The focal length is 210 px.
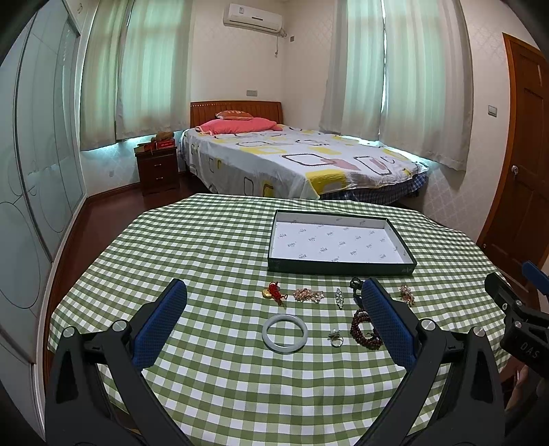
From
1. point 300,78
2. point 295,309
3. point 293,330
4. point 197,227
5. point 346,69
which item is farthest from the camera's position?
point 300,78

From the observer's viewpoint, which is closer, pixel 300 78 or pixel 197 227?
pixel 197 227

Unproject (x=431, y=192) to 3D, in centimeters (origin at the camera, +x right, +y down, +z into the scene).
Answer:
(140.6, -26.1, 150.7)

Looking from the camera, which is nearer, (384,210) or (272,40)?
(384,210)

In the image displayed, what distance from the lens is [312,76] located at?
2.22 m

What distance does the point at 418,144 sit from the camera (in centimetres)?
141.3

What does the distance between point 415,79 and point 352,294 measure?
75.37 inches

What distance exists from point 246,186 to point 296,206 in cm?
49.8

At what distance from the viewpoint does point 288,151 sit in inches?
45.00

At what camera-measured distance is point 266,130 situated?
2313mm

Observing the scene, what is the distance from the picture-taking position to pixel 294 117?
107.44 inches

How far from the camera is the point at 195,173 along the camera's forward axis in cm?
188.6

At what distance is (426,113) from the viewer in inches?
48.95

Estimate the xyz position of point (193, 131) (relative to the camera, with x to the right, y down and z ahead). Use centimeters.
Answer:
(-91.4, -100.3, 210.0)

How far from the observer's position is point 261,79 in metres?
2.51

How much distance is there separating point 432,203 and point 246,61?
2.80 m

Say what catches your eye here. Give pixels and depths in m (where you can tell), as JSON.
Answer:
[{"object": "pale jade bangle", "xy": [284, 333]}, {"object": "red knot charm", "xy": [273, 294], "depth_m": 0.356}, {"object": "silver ring", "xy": [335, 340]}, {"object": "bed", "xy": [292, 154], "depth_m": 1.067}, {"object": "shallow dark green tray", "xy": [410, 263], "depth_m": 0.383}, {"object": "dark nightstand", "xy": [157, 168], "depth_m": 1.925}]

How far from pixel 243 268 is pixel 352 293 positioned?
8.72 inches
